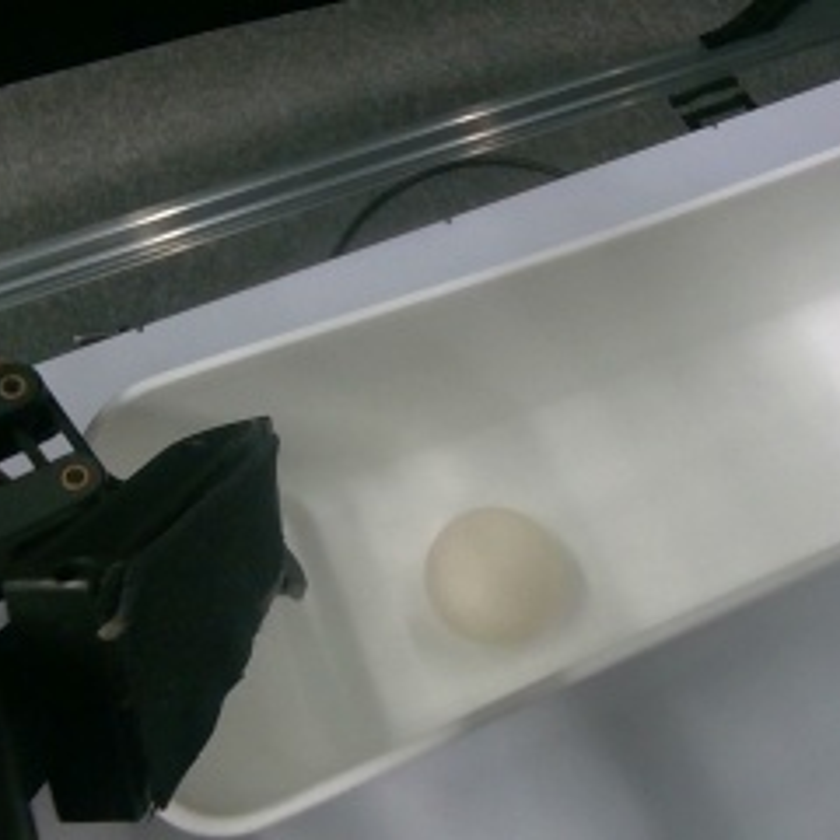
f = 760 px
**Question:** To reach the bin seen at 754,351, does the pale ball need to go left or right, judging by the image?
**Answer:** right

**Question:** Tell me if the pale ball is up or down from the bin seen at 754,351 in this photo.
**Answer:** down

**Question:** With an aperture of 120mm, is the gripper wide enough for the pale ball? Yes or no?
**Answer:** yes

